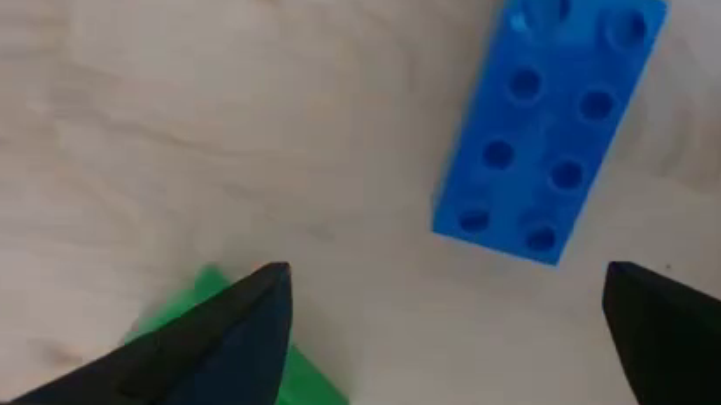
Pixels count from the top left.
(1) How far does the spot at pixel column 135, row 355 lie from the point of view of this shot (inches)? Tell me briefly.
Solution: Maybe 2.8 in.
(2) I'd like the distance from the camera to the spot at pixel column 642, row 353. Answer in inches. Tell me briefly.
Solution: Close to 3.6 in.
(3) how far away is the blue block at pixel column 549, row 106 from the camera in this shot
Answer in inches. Tell me briefly.
Solution: Roughly 4.5 in from the viewpoint.
(4) How far from the camera would you say the spot at pixel column 360, row 37 is (inches)? Tell me briefly.
Solution: Estimated at 5.4 in.
(5) Can you tell how far the spot at pixel column 611, row 200 is from the camera (inches)? Tell me briefly.
Solution: Close to 5.6 in.
(6) What's the depth of the spot at pixel column 442, row 307 in this frame (inches)? Tell me briefly.
Solution: Approximately 6.3 in.
